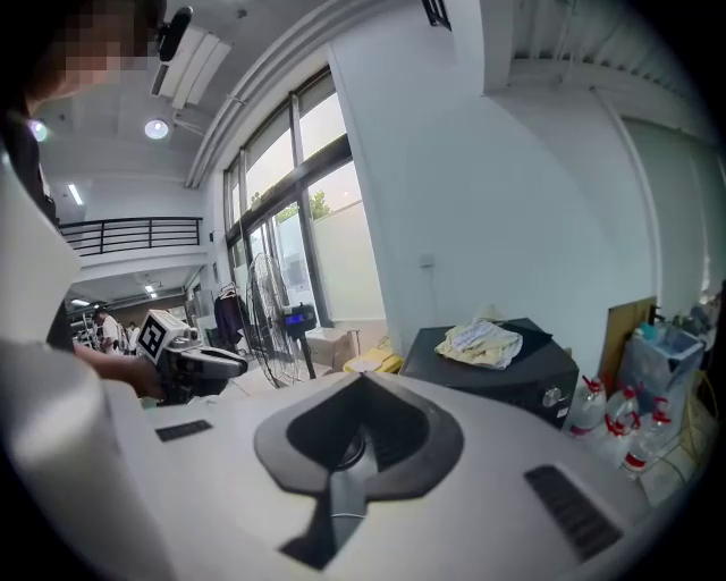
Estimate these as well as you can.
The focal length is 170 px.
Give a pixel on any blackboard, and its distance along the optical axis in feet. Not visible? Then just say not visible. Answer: not visible
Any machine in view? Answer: yes
